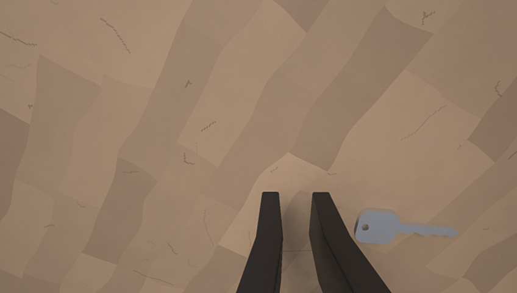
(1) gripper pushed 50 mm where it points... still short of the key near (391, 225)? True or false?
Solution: False
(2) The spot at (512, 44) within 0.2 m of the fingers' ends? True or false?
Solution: True
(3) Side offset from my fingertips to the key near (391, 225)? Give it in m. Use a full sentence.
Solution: The lateral offset of the key near (391, 225) from the gripper fingertips is 0.051 m to the right.
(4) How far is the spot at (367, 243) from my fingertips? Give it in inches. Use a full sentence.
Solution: The gap between the jaw tips and the spot at (367, 243) is about 2.7 in.
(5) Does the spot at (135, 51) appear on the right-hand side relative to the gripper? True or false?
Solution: False
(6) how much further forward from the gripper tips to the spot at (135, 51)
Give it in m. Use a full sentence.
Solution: Along the gripper's pointing direction, the spot at (135, 51) lies ahead of the fingertips by 0.031 m.
